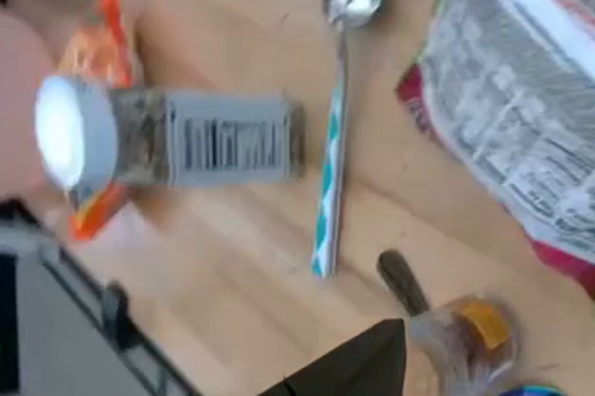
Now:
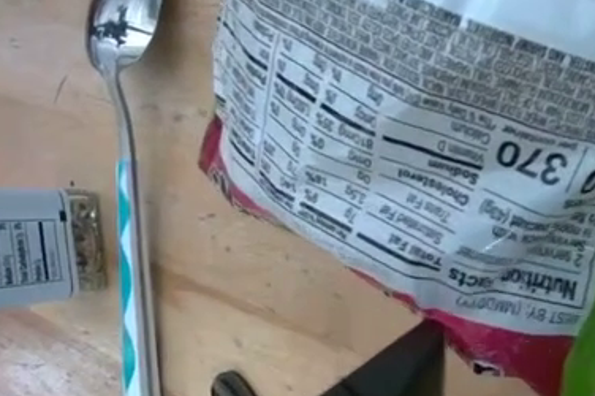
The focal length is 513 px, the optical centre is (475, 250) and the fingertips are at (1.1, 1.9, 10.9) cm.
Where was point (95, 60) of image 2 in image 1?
[326, 12]
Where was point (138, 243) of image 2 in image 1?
[340, 151]
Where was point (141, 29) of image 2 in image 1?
out of view
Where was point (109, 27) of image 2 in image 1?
out of view
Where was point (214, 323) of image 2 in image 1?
[385, 216]
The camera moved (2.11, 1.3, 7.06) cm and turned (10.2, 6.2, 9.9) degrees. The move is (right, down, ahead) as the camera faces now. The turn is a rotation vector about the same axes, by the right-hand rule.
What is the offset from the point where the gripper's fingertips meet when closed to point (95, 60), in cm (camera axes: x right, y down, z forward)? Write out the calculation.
Match in image 1: (326, 12)
Lens distortion: small
With the camera's turn undone = (326, 12) rotated by (-10.2, -6.2, -9.9) degrees = (244, 140)
Shift in x = 244 − 95 = 149 px
Pixels from centre = 244 − 475 = -231 px
Depth = (focal length × move right − pixels from centre × move ahead) / shift = (513 × 2.11 − (-231) × 7.06) / 149 = (1082.43 − (-1630.86)) / 149 = 2713.29 / 149 = 18.2 cm
Right of the camera ≈ -13.7 cm
Down from the camera ≈ -6.8 cm
From the fingertips = (right, down, depth) − fingertips = (-13.7, -6.8, 18.2) − (1.1, 1.9, 10.9) = (-14.8, -8.7, 7.3) cm
Between the fingers? no
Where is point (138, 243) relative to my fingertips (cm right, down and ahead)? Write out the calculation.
Match in image 1: (340, 151)
Lens distortion: small
With the camera's turn undone = (340, 151) rotated by (-10.2, -6.2, -9.9) degrees = (274, 271)
Shift in x = 274 − 138 = 136 px
Pixels from centre = 274 − 475 = -201 px
Depth = (focal length × move right − pixels from centre × move ahead) / shift = (513 × 2.11 − (-201) × 7.06) / 136 = (1082.43 − (-1419.06)) / 136 = 2501.49 / 136 = 18.4 cm
Right of the camera = (x − centre x) × depth / focal length = (138 − 475) × 18.4 / 513 = -12.1 cm
Down from the camera = (y − centre y) × depth / focal length = (243 − 250) × 18.4 / 513 = -0.3 cm
From the fingertips = (right, down, depth) − fingertips = (-12.1, -0.3, 18.4) − (1.1, 1.9, 10.9) = (-13.2, -2.2, 7.5) cm
Between the fingers? no
